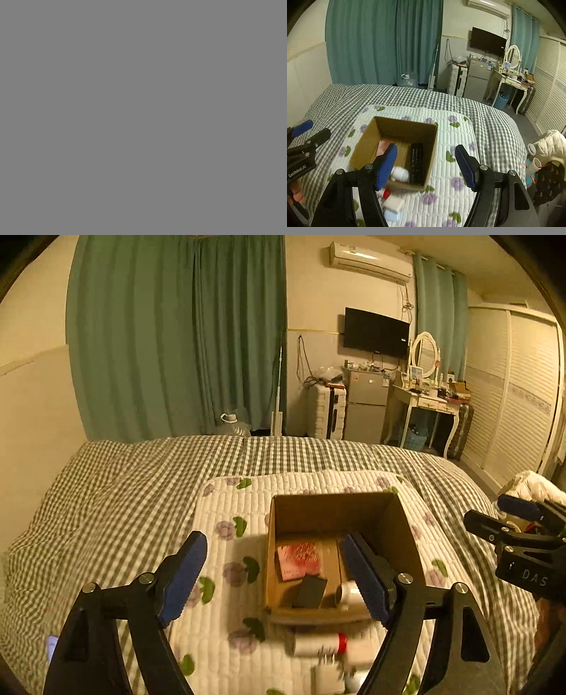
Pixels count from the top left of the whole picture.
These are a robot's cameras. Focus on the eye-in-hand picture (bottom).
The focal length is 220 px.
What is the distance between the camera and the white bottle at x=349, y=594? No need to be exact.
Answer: 11 in.
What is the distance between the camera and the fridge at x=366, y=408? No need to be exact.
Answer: 72 in.
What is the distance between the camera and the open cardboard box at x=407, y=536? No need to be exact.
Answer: 11 in.
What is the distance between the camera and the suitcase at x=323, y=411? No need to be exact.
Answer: 71 in.
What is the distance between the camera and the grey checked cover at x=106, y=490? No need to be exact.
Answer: 18 in.
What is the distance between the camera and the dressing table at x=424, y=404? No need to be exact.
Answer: 65 in.
